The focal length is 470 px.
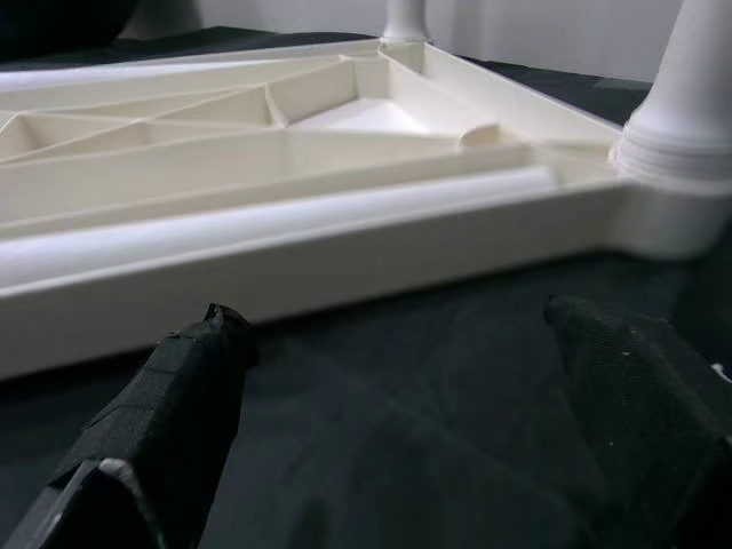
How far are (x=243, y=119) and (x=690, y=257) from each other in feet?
0.938

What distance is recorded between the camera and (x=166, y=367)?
0.240 feet

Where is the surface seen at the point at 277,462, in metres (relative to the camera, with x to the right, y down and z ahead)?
(-0.027, 0.058, 0.142)

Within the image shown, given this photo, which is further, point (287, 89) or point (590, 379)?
point (287, 89)

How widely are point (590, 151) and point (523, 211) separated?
0.209 ft

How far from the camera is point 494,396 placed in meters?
0.161

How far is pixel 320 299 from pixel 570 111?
0.172 metres

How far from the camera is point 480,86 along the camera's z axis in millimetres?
335

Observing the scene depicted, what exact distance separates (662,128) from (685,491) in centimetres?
16.8

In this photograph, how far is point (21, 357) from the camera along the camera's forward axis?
0.157 meters

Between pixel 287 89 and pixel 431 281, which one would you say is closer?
pixel 431 281

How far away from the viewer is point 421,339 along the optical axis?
18.5 cm

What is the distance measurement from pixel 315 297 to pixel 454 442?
7.3 centimetres

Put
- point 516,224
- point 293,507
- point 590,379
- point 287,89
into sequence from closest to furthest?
point 590,379 < point 293,507 < point 516,224 < point 287,89

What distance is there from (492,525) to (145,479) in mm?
100

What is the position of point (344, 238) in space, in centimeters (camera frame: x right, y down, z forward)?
(-0.8, -1.1, 16.7)

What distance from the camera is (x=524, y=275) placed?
21.5cm

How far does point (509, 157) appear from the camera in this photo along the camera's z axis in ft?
0.732

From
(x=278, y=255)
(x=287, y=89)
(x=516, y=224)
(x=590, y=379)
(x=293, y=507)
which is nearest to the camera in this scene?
(x=590, y=379)

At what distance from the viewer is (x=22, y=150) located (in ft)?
1.020

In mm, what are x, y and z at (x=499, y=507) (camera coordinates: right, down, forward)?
(37, 66, 130)

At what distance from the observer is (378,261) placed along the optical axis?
7.07 inches
